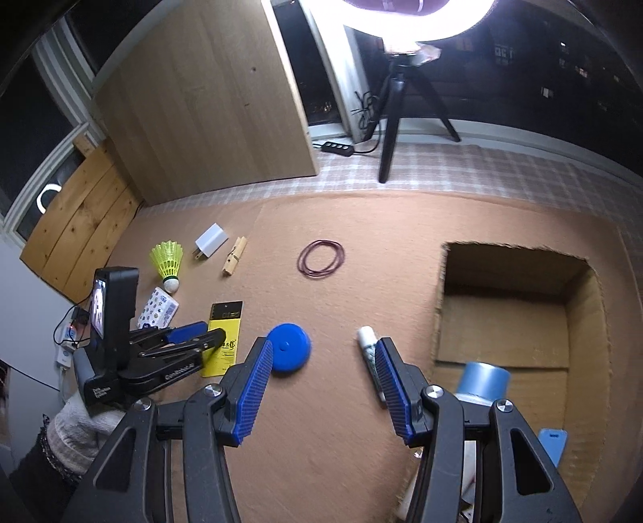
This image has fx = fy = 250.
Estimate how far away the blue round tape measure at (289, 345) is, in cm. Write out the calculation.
Physical size ≈ 5.2 cm
Edges: (285, 322), (294, 372)
Size in pixels = √((294 - 285)² + (372 - 322)²) = 51 px
Distance from the camera = focal length · physical size / size in pixels = 250 · 5.2 / 51 = 25.5 cm
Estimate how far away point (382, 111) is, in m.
0.33
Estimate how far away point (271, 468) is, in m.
0.19
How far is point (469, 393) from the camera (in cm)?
15.4
